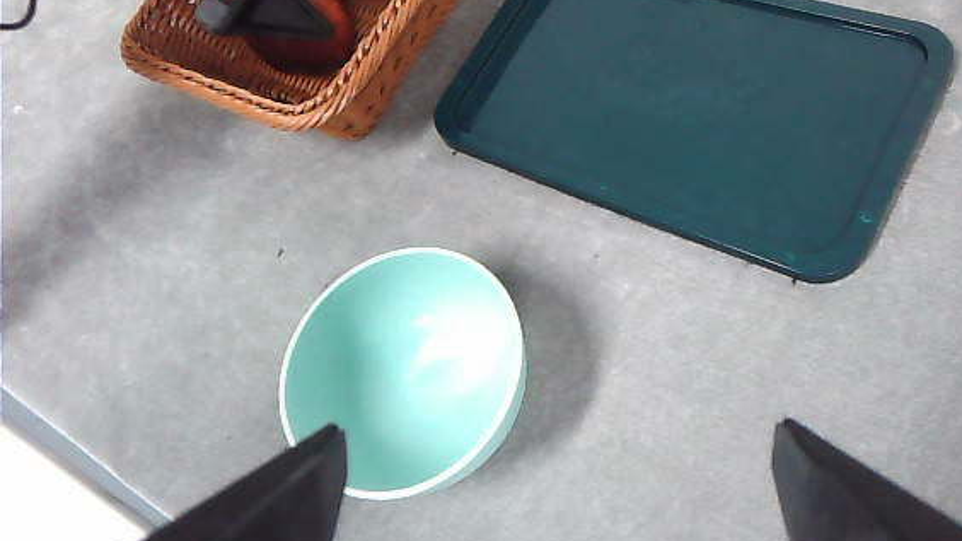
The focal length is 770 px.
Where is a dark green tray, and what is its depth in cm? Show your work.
Pixel: (700, 103)
Opposite edges: (497, 15), (909, 170)
Size in the image = sqrt((909 - 497)^2 + (170 - 15)^2) = 440 px
Actual size ≈ 27.0 cm
Distance = focal length * actual size / size in the image = 770 * 27.0 / 440 = 47.2 cm
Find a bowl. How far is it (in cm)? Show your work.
Pixel: (405, 366)
Opposite edges: (320, 295), (496, 451)
Size in the image = sqrt((496 - 320)^2 + (451 - 295)^2) = 235 px
Actual size ≈ 11.4 cm
Distance = focal length * actual size / size in the image = 770 * 11.4 / 235 = 37.4 cm
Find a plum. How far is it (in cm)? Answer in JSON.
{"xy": [312, 48], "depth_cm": 49.3}
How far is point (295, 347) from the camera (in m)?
0.357
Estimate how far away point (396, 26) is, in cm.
44.7
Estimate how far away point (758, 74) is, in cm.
43.7
